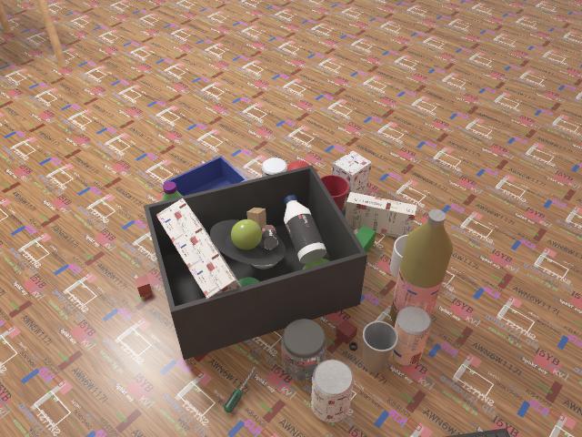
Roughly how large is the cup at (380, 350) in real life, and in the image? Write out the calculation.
Real size ≈ 10.3 cm
Opposite edges: (380, 321), (380, 371)
Size in pixels = 371 - 321 = 50 px
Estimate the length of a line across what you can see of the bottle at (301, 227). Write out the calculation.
Real size ≈ 5.7 cm
Opposite edges: (289, 233), (314, 223)
Size in pixels = √((314 - 289)² + (233 - 223)²) = 27 px
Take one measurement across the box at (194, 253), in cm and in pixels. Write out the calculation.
Real size ≈ 6.5 cm
Opposite edges: (183, 260), (212, 242)
Size in pixels = √((212 - 183)² + (260 - 242)²) = 34 px
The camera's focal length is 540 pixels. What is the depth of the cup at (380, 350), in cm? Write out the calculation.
Depth = focal length × real size / size in pixels = 540 × 10.3 / 50 = 111.2 cm
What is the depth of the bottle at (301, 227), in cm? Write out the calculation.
Depth = focal length × real size / size in pixels = 540 × 5.7 / 27 = 114.0 cm
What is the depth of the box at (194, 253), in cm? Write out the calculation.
Depth = focal length × real size / size in pixels = 540 × 6.5 / 34 = 103.2 cm
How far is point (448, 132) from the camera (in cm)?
166.6
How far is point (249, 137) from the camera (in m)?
1.647
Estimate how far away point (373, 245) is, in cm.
134.0
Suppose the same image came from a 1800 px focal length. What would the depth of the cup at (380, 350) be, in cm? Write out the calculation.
Depth = focal length × real size / size in pixels = 1800 × 10.3 / 50 = 370.8 cm
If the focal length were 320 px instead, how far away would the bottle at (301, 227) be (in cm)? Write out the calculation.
Depth = focal length × real size / size in pixels = 320 × 5.7 / 27 = 67.6 cm
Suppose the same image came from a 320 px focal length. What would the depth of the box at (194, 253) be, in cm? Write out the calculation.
Depth = focal length × real size / size in pixels = 320 × 6.5 / 34 = 61.2 cm
